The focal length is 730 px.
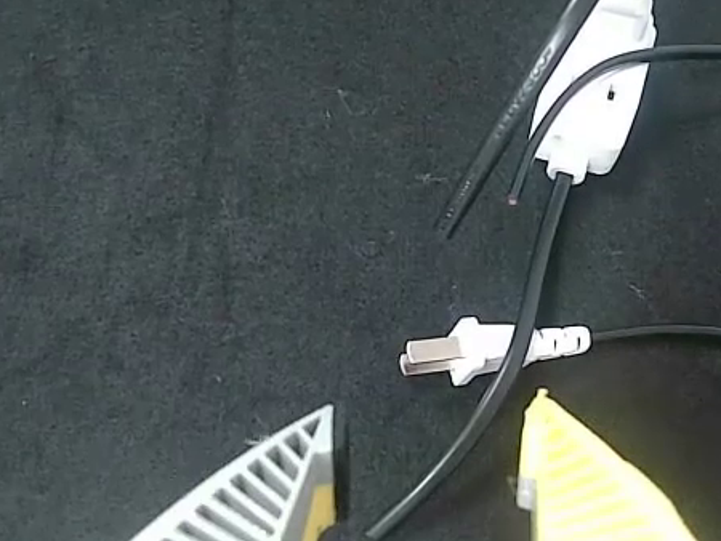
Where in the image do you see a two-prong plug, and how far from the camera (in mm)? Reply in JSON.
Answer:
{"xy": [479, 352], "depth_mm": 193}

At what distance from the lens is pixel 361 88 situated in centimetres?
24.7

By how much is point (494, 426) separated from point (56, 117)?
0.173 metres

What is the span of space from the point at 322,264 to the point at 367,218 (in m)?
0.021

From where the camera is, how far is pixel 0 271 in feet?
0.743

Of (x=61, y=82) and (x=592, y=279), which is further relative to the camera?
(x=61, y=82)

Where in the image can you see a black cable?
(542, 252)

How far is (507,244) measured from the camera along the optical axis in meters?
0.224

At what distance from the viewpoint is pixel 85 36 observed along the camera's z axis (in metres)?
0.258

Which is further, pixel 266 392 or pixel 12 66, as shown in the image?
pixel 12 66

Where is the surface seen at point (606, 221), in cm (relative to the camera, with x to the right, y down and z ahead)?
(7.6, -1.5, 22.5)

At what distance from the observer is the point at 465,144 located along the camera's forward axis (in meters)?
0.237

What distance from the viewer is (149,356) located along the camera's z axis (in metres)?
0.215

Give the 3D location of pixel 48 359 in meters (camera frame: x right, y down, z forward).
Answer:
(-0.091, 0.026, 0.216)

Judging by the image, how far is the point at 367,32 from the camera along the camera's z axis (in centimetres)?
25.5

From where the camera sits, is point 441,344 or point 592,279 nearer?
point 441,344

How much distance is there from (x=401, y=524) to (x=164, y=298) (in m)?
0.096

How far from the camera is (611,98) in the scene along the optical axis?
0.222 meters

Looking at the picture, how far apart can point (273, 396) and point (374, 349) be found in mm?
32
